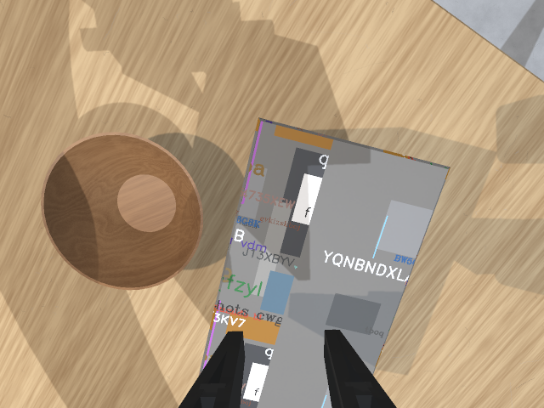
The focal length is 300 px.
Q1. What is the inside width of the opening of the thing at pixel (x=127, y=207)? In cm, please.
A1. Around 9.0 cm

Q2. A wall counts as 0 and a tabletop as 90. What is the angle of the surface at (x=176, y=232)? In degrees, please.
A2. Around 39°

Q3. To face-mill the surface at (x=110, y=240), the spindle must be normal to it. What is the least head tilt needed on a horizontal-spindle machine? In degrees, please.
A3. Around 39°

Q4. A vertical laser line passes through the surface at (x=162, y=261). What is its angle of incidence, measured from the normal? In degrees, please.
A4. Around 53°

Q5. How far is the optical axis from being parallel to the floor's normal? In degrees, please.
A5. Around 12°

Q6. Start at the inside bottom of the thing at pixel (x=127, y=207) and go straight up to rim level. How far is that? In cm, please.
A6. Around 3.3 cm

